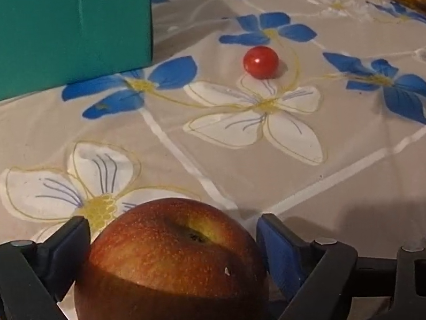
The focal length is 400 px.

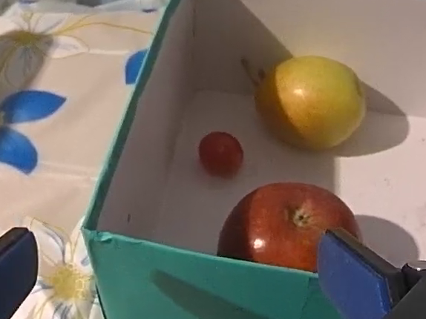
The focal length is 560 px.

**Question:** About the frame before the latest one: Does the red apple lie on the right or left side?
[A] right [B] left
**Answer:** [B] left

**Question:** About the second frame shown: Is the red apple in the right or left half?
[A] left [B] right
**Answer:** [B] right

